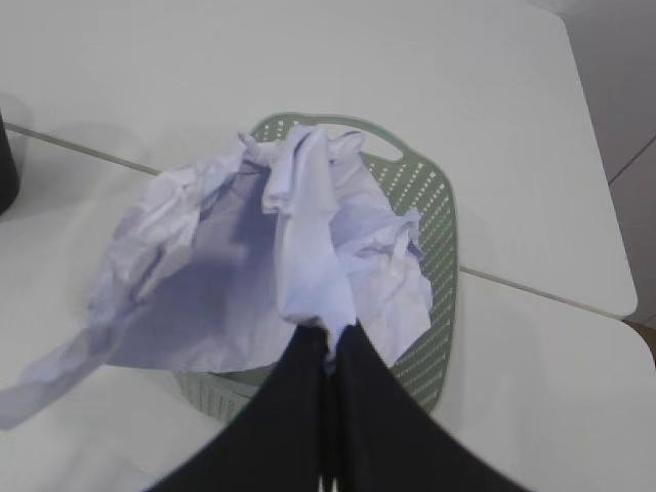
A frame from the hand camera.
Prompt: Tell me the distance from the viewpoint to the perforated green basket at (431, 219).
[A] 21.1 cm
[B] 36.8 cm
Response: B

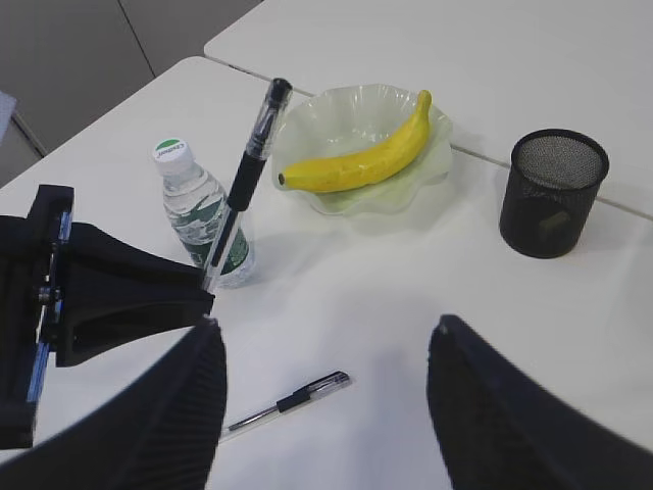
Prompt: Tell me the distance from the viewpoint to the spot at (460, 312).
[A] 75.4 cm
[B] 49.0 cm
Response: B

